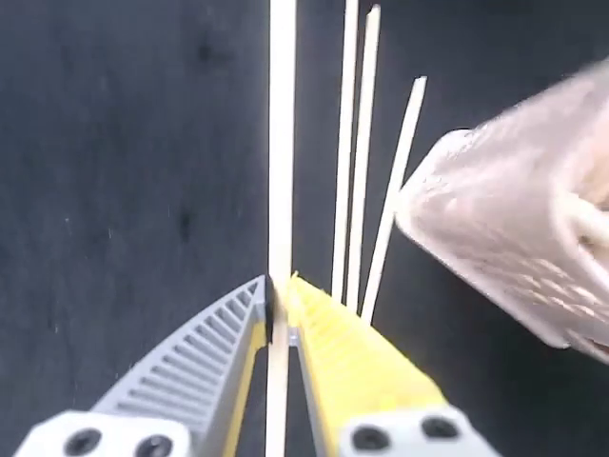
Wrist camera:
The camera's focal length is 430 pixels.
Estimate how far from the lens the loose chopsticks at (346,142) is. Answer in millimeters. Roughly is fine.
Answer: 268 millimetres.
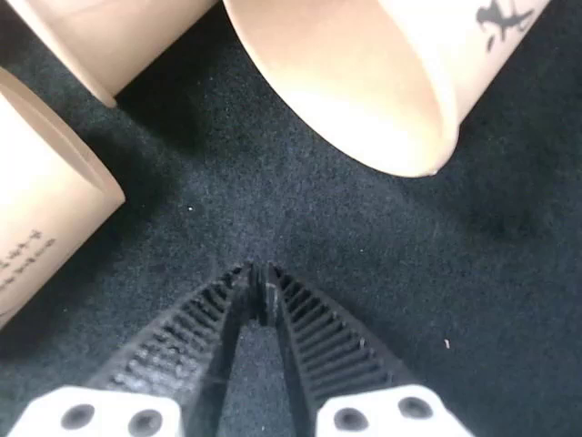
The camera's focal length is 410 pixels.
Estimate how far from the lens the cup at (364,82) is. Answer in millimeters. Roughly is fine.
Answer: 132 millimetres.
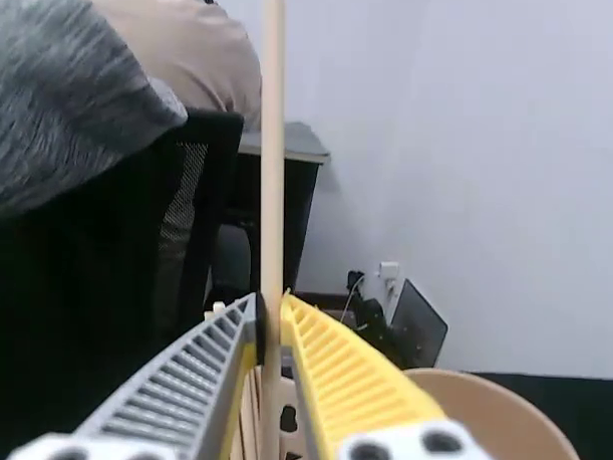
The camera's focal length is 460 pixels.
Estimate how far from the lens the plain white wall at (484,138) is. Answer in millimeters. Roughly is fine.
Answer: 1096 millimetres.
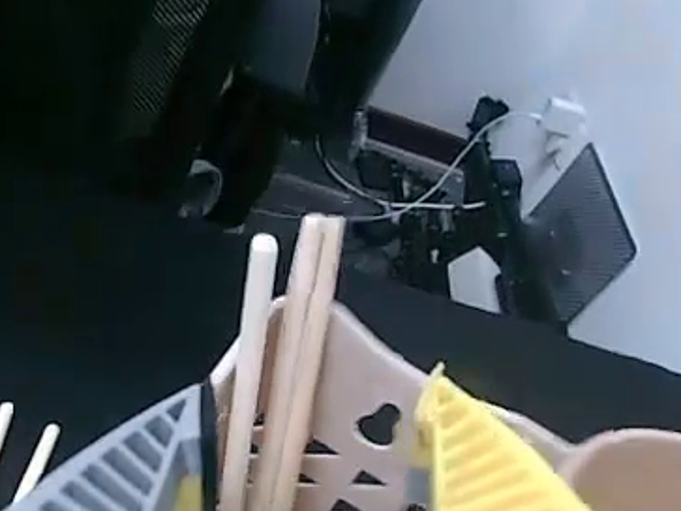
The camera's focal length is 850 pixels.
Estimate how far from the lens the standing chopsticks at (287,378) is. Answer in millimeters. Roughly is fine.
Answer: 203 millimetres.
